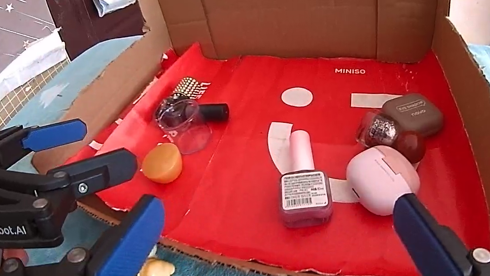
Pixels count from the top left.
How far should the jaws open to grab the nail polish bottle at <305, 203>?
=> Around 3.1cm
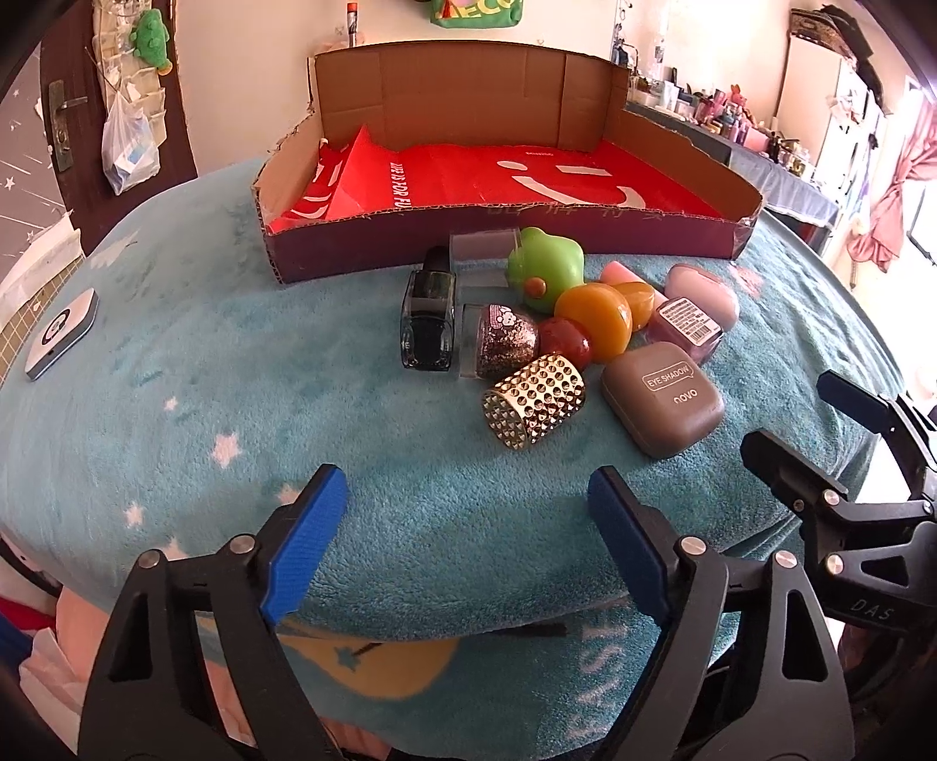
How far should the jaws open to grab the black square bottle?
=> Around 1.9cm
